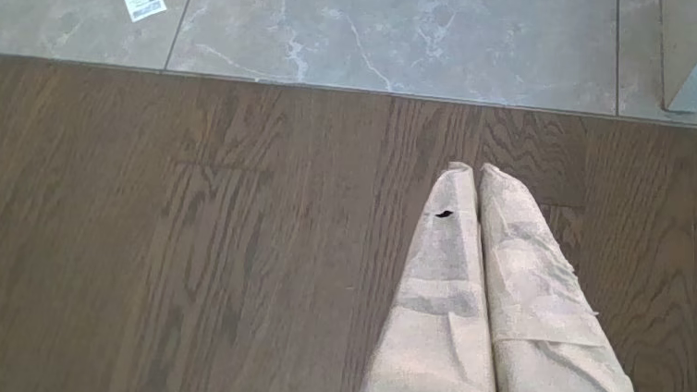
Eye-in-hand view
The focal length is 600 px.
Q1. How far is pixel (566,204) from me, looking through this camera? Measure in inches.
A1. Around 29 in

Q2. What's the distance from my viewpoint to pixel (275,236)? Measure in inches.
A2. Around 30 in

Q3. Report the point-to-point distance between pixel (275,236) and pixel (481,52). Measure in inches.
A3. Around 15 in

